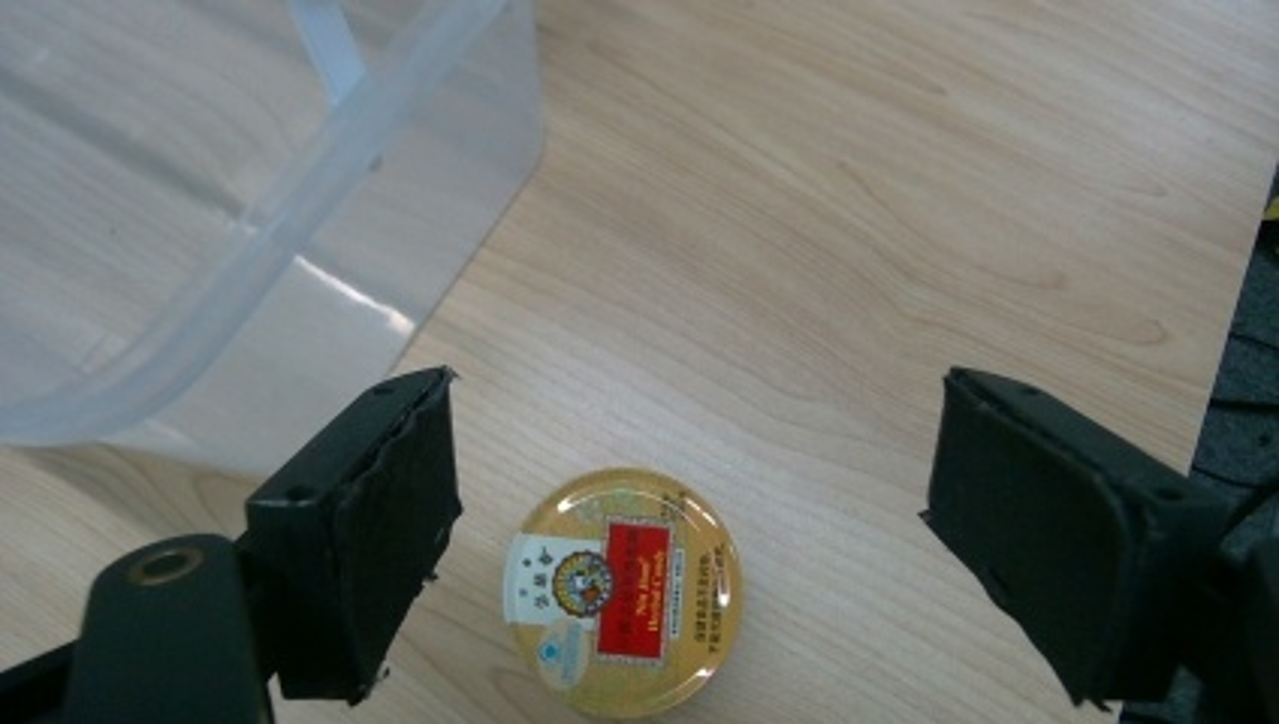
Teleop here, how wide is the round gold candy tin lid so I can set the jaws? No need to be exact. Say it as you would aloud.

Seven centimetres

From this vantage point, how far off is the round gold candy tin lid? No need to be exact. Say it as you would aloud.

Nineteen centimetres

